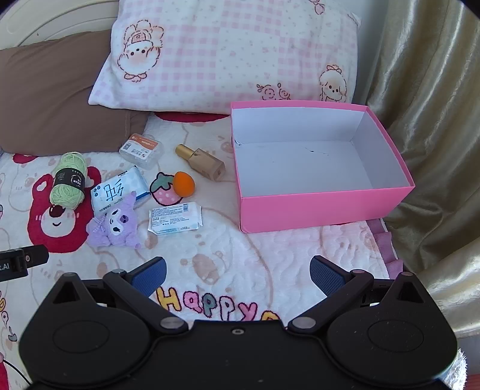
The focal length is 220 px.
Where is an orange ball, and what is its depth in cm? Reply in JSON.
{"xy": [184, 184], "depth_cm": 37.9}
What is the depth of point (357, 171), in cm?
42.4
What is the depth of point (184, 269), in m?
0.330
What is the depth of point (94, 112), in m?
0.413
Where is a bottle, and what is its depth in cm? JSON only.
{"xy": [202, 161], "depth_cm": 41.6}
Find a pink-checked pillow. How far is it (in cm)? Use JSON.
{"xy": [195, 56], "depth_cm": 40.1}
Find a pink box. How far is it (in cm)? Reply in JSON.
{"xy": [312, 163], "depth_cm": 43.4}
